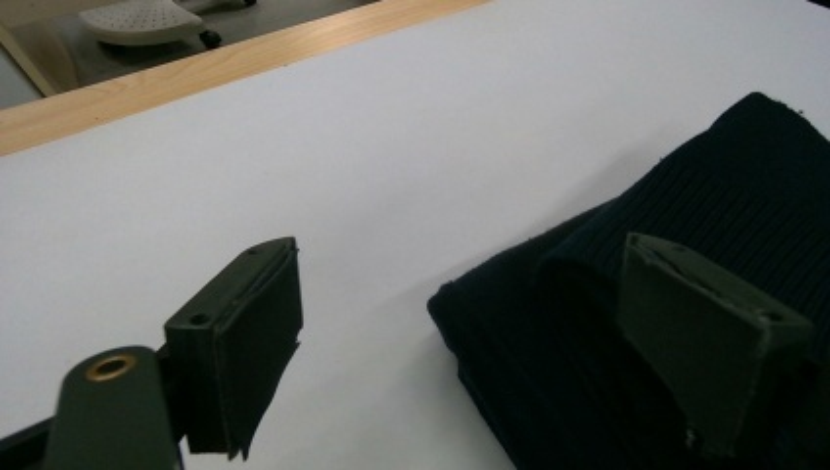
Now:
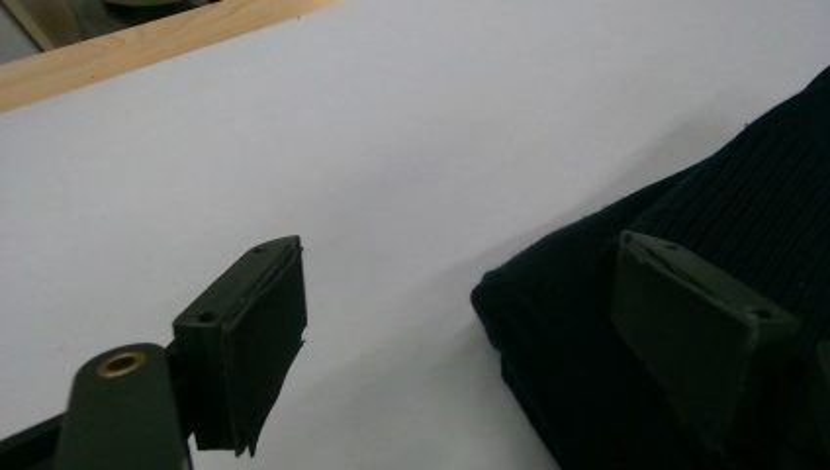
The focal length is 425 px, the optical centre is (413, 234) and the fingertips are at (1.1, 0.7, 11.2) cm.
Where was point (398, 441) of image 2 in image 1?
[368, 438]
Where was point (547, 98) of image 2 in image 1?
[504, 136]
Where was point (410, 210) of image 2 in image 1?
[382, 234]
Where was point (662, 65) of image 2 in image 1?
[606, 105]
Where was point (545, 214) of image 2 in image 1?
[500, 236]
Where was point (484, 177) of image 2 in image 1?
[447, 204]
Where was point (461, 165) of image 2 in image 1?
[427, 194]
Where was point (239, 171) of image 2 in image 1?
[231, 202]
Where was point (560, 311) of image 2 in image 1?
[505, 317]
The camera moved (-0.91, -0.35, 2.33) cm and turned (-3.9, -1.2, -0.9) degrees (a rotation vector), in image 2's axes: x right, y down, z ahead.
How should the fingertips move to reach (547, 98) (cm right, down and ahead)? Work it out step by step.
Match in image 1: (504, 136)
Lens distortion: small
Corrected for the turn = (504, 136) rotated by (3.9, 1.2, 0.9) degrees = (517, 106)
Shift in x = 517 - 547 = -30 px
Pixels from centre = 517 - 413 = 104 px
Depth = (focal length · move right - pixels from centre · move ahead) / shift = (425 · (-0.91) - 104 · 2.33) / (-30) = (-386.75 - 242.32) / (-30) = -629.07 / (-30) = 21.0 cm
Right of the camera = (x - centre x) · depth / focal length = (547 - 413) · 21.0 / 425 = 6.6 cm
Down from the camera = (y - centre y) · depth / focal length = (98 - 234) · 21.0 / 425 = -6.7 cm
Offset = (right, down, depth) - fingertips = (6.6, -6.7, 21.0) - (1.1, 0.7, 11.2) = (5.5, -7.4, 9.8) cm
If I closed now, would that point be between the fingertips? no
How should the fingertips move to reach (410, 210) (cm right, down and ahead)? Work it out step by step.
Match in image 1: (382, 234)
Lens distortion: small
Corrected for the turn = (382, 234) rotated by (3.9, 1.2, 0.9) degrees = (391, 205)
Shift in x = 391 - 410 = -19 px
Pixels from centre = 391 - 413 = -22 px
Depth = (focal length · move right - pixels from centre · move ahead) / shift = (425 · (-0.91) - (-22) · 2.33) / (-19) = (-386.75 - (-51.26)) / (-19) = -335.49 / (-19) = 17.7 cm
Right of the camera = (x - centre x) · depth / focal length = (410 - 413) · 17.7 / 425 = -0.1 cm
Down from the camera = (y - centre y) · depth / focal length = (210 - 234) · 17.7 / 425 = -1.0 cm
Offset = (right, down, depth) - fingertips = (-0.1, -1.0, 17.7) - (1.1, 0.7, 11.2) = (-1.2, -1.7, 6.5) cm
If I closed now, would that point be between the fingertips? no
